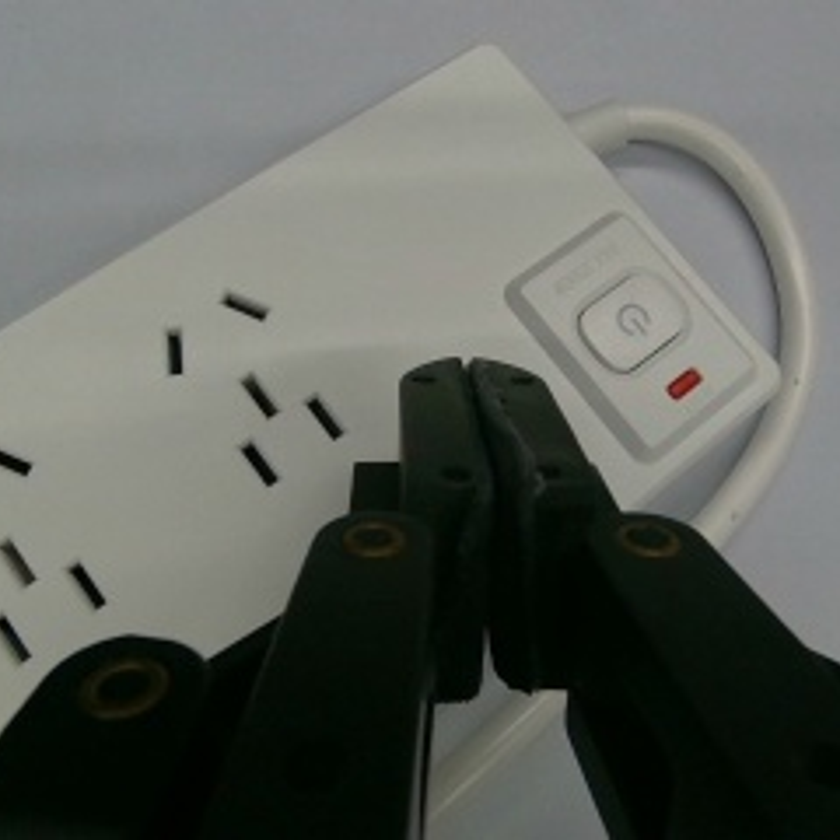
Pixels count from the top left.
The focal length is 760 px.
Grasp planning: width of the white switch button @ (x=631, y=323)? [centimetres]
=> 1.2 centimeters
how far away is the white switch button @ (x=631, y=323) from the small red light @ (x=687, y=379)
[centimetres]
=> 1.3 centimeters
